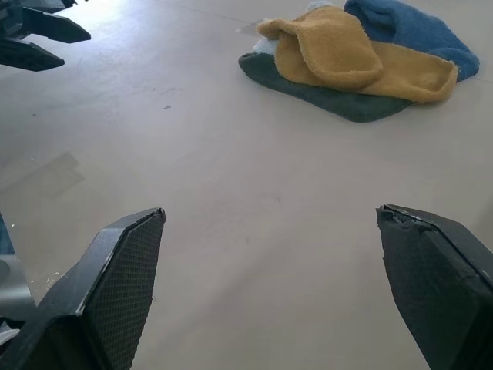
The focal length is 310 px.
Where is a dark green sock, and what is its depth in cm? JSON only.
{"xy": [355, 107], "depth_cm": 25.7}
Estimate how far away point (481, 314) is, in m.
0.057
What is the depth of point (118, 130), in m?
0.286
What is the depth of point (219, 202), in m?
0.206
